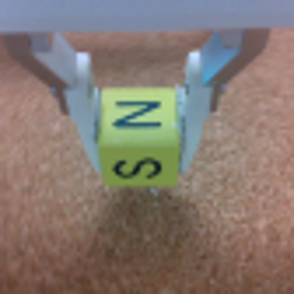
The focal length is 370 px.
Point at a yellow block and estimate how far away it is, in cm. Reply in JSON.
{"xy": [138, 134], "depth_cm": 16.5}
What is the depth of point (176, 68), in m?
0.288
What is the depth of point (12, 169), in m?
0.222
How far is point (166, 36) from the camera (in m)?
0.316
